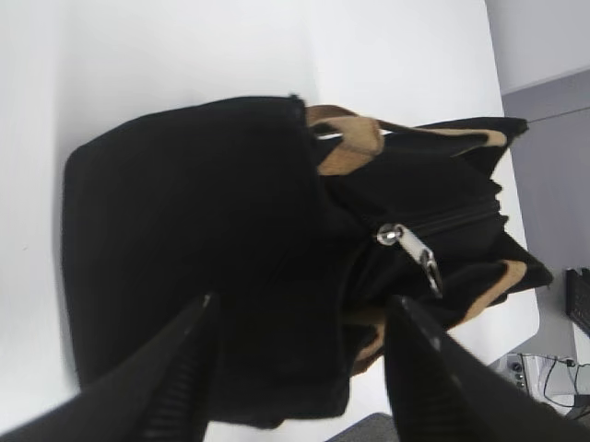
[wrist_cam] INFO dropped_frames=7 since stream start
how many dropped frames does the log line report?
The log reports 7 dropped frames since stream start.
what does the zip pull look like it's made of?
Shiny silver metal
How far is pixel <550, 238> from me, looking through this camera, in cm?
129.6
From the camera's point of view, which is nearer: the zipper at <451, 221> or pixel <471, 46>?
zipper at <451, 221>
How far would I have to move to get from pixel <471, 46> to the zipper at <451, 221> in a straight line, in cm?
54.4
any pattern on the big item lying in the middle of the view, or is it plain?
Mostly plain black, with tan trim
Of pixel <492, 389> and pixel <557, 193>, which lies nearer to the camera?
pixel <492, 389>
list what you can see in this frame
A black fabric item with tan trim and a zipper, a white tabletop, two dark gripper fingers, and some dark cables and a dark object at the right edge.
